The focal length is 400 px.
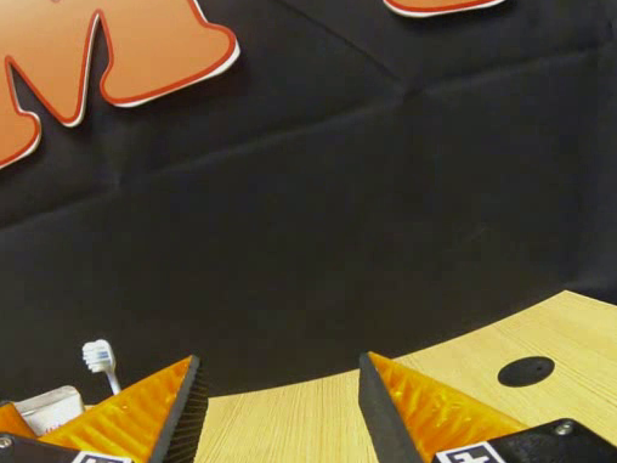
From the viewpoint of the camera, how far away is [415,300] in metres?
0.410

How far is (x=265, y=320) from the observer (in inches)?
16.39

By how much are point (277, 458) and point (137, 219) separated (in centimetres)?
30.4

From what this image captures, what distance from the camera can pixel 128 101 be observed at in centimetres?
34.9

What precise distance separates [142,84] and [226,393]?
41.7 centimetres

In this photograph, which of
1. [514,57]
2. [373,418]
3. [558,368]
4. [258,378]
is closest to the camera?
[373,418]

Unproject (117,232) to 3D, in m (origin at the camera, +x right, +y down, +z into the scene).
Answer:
(-0.209, 0.005, 0.391)

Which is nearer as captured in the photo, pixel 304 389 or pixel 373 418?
pixel 373 418

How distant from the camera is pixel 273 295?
409mm

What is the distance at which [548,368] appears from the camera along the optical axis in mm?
271

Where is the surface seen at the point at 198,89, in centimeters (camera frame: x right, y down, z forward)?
(-10.7, -15.8, 34.9)

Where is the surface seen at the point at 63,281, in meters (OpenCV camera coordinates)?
(-0.297, 0.077, 0.408)

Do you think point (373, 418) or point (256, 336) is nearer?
point (373, 418)

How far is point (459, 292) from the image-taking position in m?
0.407

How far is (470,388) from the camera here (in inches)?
11.82

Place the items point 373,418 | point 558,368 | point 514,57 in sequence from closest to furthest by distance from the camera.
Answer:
point 373,418 < point 558,368 < point 514,57

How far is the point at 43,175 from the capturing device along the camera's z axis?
373 mm

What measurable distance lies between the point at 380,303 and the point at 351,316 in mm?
35

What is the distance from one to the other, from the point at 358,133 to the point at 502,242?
0.208 meters

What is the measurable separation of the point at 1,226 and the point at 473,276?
0.579 metres

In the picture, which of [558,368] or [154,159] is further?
[154,159]

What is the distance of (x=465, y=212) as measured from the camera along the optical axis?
1.257 ft
